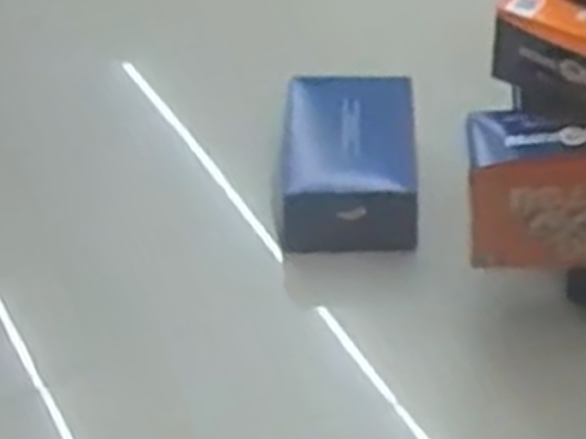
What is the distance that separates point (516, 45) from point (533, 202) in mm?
111

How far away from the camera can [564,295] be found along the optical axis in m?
1.028

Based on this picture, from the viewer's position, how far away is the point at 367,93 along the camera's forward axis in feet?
3.642

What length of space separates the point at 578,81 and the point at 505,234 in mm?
128

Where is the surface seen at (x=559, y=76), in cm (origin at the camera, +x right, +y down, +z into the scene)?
(18.5, -10.0, 86.8)

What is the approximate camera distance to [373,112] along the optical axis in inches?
43.06

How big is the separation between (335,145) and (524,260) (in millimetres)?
212

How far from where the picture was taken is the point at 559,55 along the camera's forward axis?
86.3 centimetres

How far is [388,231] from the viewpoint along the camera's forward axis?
1032 mm

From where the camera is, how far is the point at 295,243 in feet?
3.402

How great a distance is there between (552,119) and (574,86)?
0.029 m

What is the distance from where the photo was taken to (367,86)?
3.657ft

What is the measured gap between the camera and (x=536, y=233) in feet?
2.993

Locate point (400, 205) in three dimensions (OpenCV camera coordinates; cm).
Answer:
(8.7, -1.1, 101.6)

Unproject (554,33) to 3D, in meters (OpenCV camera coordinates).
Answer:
(0.181, -0.129, 0.864)

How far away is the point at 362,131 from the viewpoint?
1080mm
